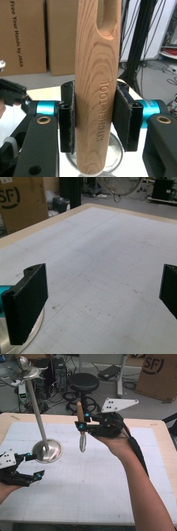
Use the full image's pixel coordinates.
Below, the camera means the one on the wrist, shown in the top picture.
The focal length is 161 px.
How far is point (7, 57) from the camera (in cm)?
178.8
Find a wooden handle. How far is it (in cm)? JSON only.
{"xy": [97, 84], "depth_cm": 8.5}
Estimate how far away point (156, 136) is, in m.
0.063
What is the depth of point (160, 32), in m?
2.334
